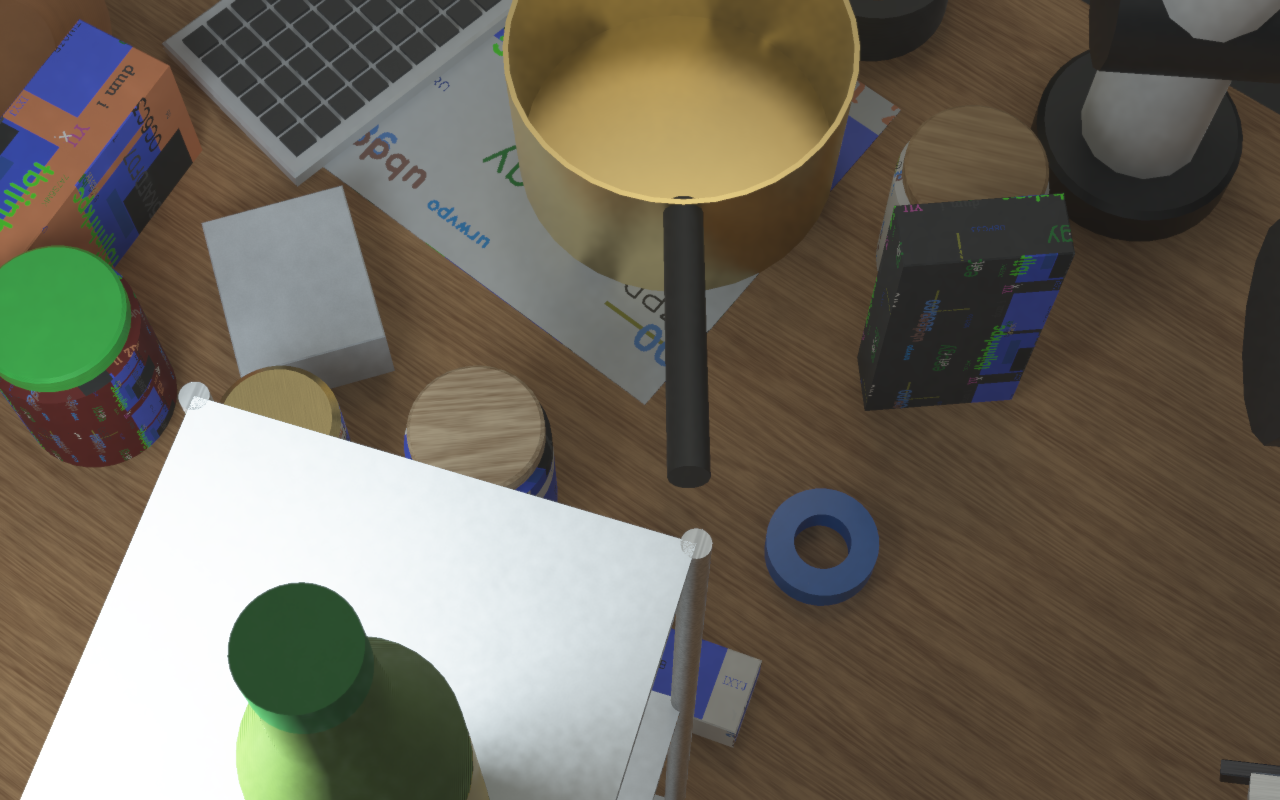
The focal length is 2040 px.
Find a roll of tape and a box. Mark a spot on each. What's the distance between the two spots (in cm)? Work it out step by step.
Roll of tape: at (836, 518), depth ≈ 113.7 cm
Box: at (298, 289), depth ≈ 115.7 cm
Gap across the image ≈ 32.9 cm
Depth gap = 115.7 - 113.7 = 2.0 cm
Distance = √(gap across the image² + depth gap²) = √(32.9² + 2.0²) = 33.0 cm
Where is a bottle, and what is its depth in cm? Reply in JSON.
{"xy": [341, 708], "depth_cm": 44.7}
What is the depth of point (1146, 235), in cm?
121.4
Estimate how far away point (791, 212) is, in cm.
116.3
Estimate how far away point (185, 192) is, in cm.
123.7
